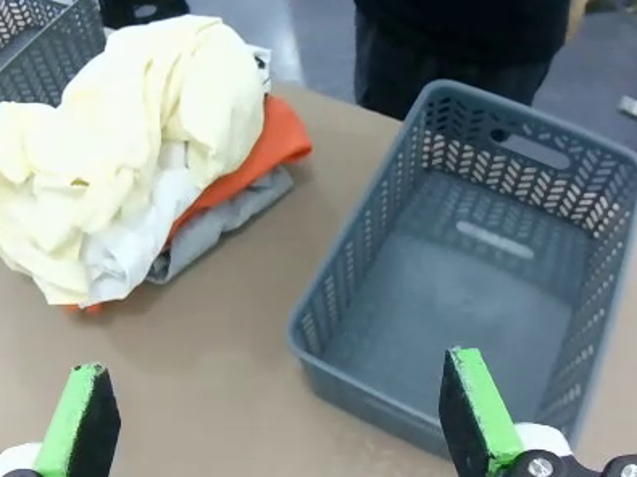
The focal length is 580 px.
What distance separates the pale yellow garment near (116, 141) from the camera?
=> From where the picture was taken, the pale yellow garment near (116, 141) is about 47.3 cm away.
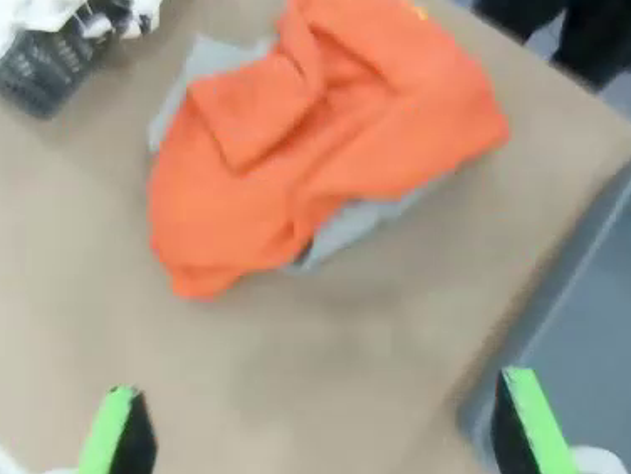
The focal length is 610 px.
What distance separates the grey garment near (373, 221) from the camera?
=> From where the picture was taken, the grey garment near (373, 221) is about 48.3 cm away.
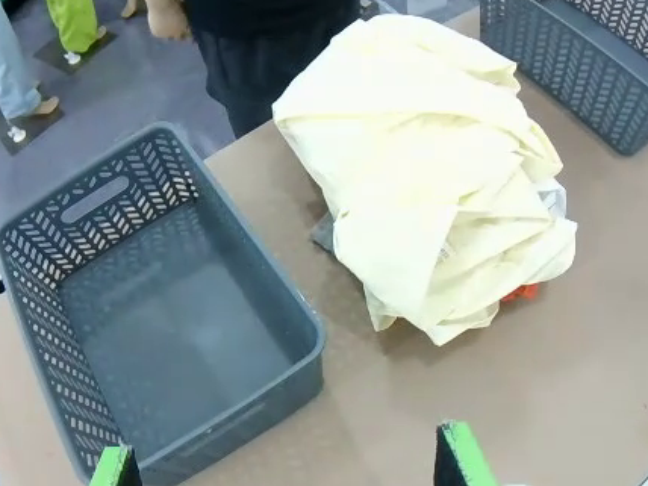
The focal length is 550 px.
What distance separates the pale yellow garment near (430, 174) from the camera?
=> From where the picture was taken, the pale yellow garment near (430, 174) is about 44.8 cm away.
